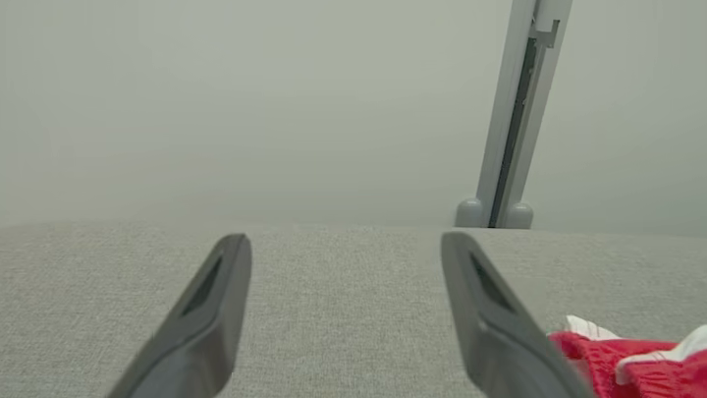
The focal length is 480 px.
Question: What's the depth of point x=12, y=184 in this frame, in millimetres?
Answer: About 742 mm.

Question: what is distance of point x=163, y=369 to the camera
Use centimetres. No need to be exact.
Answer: About 7 cm.

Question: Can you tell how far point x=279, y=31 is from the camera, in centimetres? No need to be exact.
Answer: About 64 cm.

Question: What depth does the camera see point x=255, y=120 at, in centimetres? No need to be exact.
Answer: About 70 cm.

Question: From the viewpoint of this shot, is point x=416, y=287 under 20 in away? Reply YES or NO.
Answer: YES.

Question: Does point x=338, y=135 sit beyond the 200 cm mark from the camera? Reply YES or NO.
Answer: NO.

